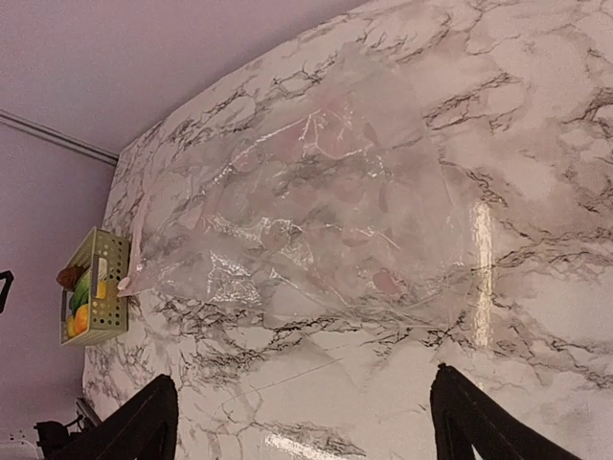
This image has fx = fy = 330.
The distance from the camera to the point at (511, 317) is 0.186m.
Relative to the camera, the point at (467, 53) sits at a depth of 0.248m.
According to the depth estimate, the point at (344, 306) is 0.274m from the camera.
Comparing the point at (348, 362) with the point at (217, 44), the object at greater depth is the point at (217, 44).
